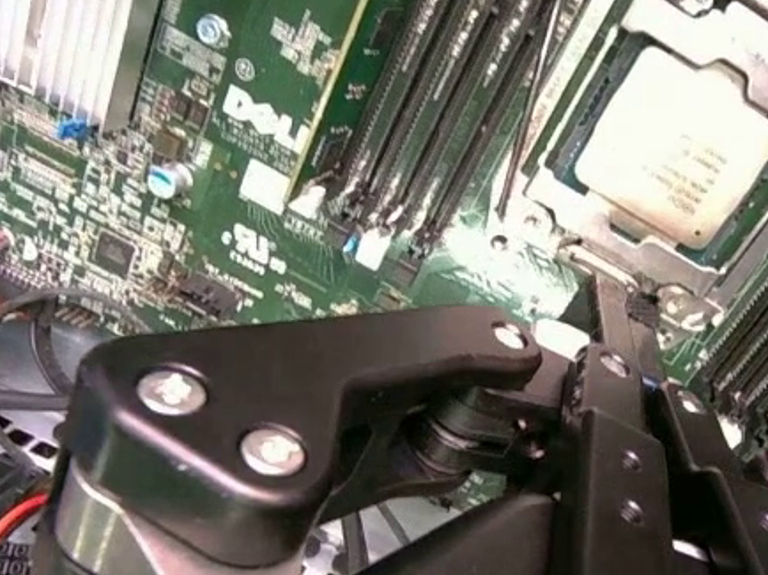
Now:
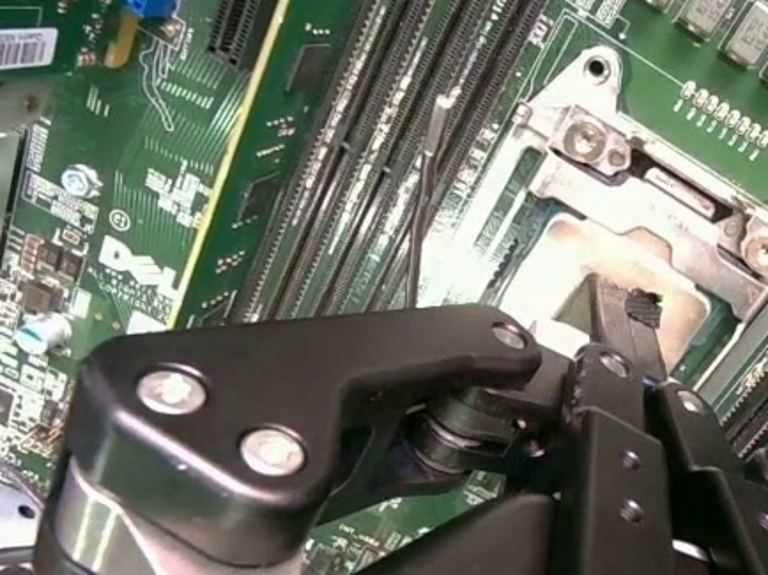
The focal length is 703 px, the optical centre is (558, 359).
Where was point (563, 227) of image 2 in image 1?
[651, 60]
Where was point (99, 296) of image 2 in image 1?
[221, 146]
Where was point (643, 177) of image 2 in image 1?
[725, 10]
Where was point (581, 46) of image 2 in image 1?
out of view
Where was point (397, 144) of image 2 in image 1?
out of view
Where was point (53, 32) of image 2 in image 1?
out of view
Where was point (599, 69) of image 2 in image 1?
out of view
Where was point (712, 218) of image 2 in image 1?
out of view
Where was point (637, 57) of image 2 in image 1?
out of view
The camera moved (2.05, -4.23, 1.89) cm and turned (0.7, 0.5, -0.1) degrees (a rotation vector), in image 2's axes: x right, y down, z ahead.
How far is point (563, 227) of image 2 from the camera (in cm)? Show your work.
Same point in image 1: (651, 60)
Lens distortion: small
With the camera's turn undone = (651, 60) rotated by (-0.7, -0.5, 0.1) degrees = (645, 71)
Disparity in y = 71 − 227 = -156 px
Pixels from centre = 71 − 359 = -288 px
Depth = (focal length × move down − pixels from centre × move ahead) ÷ disparity = (703 × (-4.23) − (-288) × 1.89) ÷ (-156) = (-2973.69 − (-544.32)) ÷ (-156) = -2429.37 ÷ (-156) = 15.6 cm
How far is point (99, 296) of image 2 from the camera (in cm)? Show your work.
Same point in image 1: (221, 146)
Lens distortion: small
With the camera's turn undone = (221, 146) rotated by (-0.7, -0.5, 0.1) degrees = (215, 154)
Disparity in y = 154 − 296 = -142 px
Pixels from centre = 154 − 359 = -205 px
Depth = (focal length × move down − pixels from centre × move ahead) ÷ disparity = (703 × (-4.23) − (-205) × 1.89) ÷ (-142) = (-2973.69 − (-387.45)) ÷ (-142) = -2586.24 ÷ (-142) = 18.2 cm
